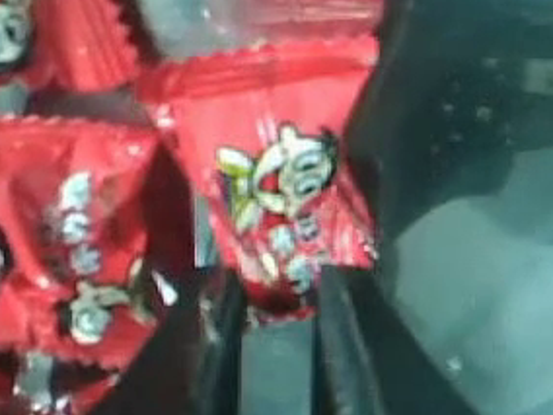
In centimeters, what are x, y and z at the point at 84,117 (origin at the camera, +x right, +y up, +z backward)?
(-2.6, 1.2, -12.9)

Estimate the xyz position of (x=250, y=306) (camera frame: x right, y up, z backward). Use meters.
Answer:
(-0.003, -0.011, -0.111)

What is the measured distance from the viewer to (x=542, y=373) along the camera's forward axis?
142mm

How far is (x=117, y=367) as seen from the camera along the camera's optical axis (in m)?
0.13

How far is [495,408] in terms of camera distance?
0.15 metres

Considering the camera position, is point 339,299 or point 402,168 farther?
point 402,168

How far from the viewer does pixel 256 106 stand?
0.343 feet

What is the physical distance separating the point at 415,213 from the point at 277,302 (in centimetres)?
3.2

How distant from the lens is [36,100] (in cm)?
12.5

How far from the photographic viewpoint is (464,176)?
0.13 metres

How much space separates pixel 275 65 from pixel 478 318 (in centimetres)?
5.5

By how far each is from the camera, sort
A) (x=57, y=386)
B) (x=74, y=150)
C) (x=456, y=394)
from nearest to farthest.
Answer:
1. (x=456, y=394)
2. (x=74, y=150)
3. (x=57, y=386)

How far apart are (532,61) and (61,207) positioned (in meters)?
0.06

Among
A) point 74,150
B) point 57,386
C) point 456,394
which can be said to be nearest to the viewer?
point 456,394

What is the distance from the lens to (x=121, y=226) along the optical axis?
0.12 m

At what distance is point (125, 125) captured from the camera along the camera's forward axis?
122mm

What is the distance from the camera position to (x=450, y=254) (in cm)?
13.6

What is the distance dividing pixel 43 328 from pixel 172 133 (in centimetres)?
3.5

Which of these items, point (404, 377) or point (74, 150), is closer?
point (404, 377)

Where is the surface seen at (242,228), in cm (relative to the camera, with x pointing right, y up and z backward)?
(-0.4, -0.2, -10.8)

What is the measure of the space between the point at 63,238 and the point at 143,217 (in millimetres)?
10
